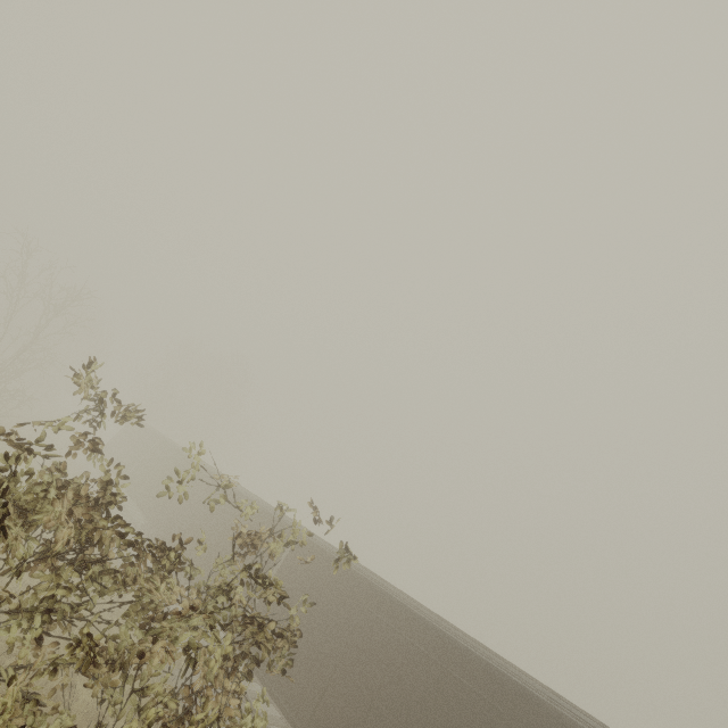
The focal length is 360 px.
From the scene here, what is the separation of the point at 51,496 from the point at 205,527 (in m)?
15.3

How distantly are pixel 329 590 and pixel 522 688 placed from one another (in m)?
5.67

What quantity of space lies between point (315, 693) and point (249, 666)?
6.91 meters

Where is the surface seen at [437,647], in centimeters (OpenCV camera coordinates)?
(173, 671, 860)

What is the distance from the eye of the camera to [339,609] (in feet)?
34.5

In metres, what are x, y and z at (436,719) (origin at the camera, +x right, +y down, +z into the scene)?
(1.54, 7.56, 7.74)

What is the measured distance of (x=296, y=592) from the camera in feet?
38.1

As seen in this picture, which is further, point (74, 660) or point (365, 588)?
point (365, 588)

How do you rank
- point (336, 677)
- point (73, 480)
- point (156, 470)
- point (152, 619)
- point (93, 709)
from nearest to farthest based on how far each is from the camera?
point (152, 619) → point (73, 480) → point (93, 709) → point (336, 677) → point (156, 470)

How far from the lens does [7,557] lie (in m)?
3.30

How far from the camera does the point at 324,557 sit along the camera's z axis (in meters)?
11.9

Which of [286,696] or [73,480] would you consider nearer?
[73,480]

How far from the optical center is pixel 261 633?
4246 mm

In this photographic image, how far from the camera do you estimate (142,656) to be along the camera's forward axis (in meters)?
3.19

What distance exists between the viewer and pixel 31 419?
34344mm

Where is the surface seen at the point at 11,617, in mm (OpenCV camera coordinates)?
(-3738, 2688, 3865)

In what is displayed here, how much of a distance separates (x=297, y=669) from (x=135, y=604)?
7.88m

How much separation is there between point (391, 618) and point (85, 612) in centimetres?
911

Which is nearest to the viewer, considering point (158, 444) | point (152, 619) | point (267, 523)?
point (152, 619)

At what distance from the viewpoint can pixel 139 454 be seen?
85.5 feet

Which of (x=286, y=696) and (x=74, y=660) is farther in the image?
(x=286, y=696)
